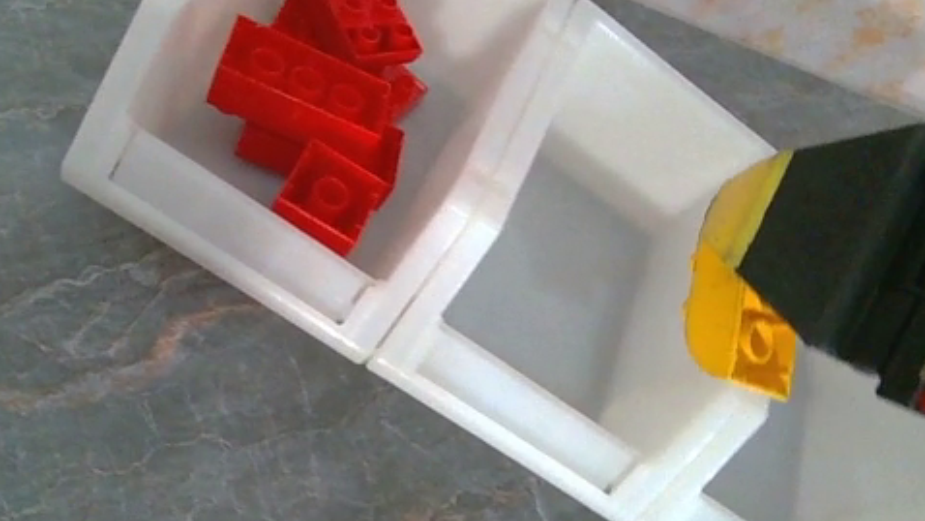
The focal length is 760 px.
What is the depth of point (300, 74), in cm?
28.4
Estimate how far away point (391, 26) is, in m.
0.31
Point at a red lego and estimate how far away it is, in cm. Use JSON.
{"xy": [275, 82], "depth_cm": 28.0}
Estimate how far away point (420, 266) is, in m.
0.26
